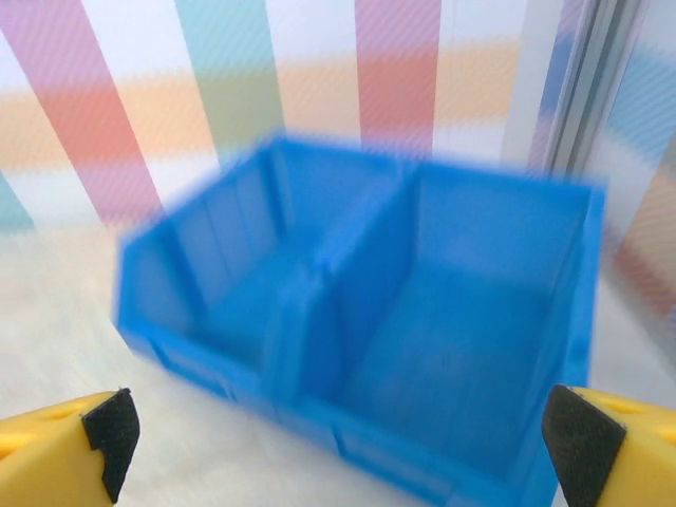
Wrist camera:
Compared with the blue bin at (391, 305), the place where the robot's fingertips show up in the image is lower.
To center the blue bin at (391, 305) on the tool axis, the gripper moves 2 inches to the right and 6 inches down.
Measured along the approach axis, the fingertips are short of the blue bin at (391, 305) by 10 inches.
